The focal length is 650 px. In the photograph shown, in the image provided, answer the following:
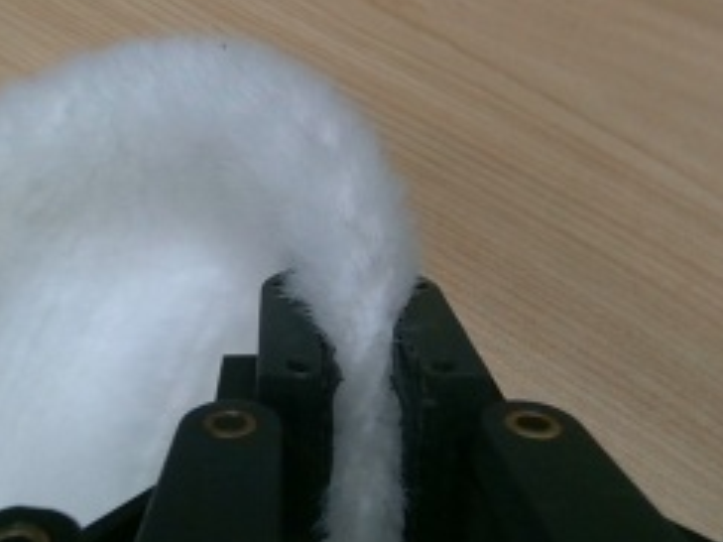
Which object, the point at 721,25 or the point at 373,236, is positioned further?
the point at 721,25

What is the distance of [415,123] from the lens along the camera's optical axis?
0.586ft

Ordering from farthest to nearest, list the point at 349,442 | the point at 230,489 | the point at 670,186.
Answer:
the point at 670,186, the point at 349,442, the point at 230,489

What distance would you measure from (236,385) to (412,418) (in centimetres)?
2.4

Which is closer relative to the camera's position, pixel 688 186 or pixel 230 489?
pixel 230 489

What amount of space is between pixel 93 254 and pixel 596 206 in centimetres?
12.6

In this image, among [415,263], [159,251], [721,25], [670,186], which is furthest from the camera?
[721,25]

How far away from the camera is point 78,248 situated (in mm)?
149

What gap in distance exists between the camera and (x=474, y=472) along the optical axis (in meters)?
0.077

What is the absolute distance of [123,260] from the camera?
5.92 inches

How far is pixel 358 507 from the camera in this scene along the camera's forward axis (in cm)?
8.7

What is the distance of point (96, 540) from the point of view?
5.9 centimetres

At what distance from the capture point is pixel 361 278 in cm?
10.2

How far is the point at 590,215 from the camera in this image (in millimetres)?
170

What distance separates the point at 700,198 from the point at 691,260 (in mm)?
18

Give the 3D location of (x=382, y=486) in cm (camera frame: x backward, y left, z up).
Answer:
(-8.7, -0.3, -2.9)

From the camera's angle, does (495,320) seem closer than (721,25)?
Yes

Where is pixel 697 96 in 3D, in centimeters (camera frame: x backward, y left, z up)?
(-18.6, -9.0, 4.7)

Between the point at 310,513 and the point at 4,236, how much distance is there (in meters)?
0.108

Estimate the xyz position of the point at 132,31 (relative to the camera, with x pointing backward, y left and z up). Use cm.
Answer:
(-18.8, 6.9, 7.2)

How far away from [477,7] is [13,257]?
0.485 ft

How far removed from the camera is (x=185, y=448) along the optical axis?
2.55 inches

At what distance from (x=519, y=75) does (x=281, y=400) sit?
0.456 ft
